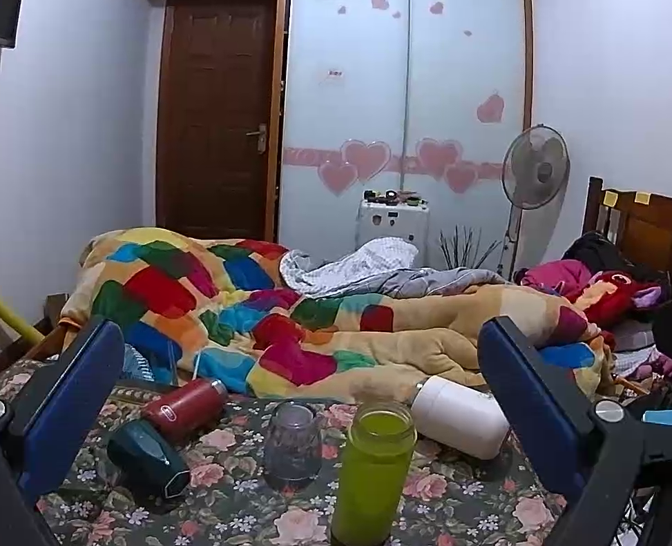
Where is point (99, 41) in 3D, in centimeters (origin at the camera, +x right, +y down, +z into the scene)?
(-131.4, -124.1, 182.3)

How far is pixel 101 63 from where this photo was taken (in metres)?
1.903

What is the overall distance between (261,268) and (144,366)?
57.7 cm

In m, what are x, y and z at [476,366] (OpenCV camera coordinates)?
(0.312, 0.217, 0.899)

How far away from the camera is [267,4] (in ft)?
8.293

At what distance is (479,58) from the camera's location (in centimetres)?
218.5

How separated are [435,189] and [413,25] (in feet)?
3.206

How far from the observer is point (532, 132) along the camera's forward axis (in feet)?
6.066

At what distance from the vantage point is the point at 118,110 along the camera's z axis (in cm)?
225.5

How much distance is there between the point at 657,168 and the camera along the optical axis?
126.3cm

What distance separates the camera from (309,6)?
205.4cm

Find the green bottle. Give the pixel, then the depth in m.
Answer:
[371, 473], 0.341 m

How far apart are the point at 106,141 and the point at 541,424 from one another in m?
2.627

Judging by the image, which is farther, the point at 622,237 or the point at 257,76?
the point at 257,76

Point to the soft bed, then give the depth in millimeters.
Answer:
(231,535), 389 millimeters

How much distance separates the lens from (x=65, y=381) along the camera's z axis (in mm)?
84

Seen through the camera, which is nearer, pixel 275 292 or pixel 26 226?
pixel 275 292

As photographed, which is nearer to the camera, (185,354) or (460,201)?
(185,354)

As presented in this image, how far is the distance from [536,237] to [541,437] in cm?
250.1
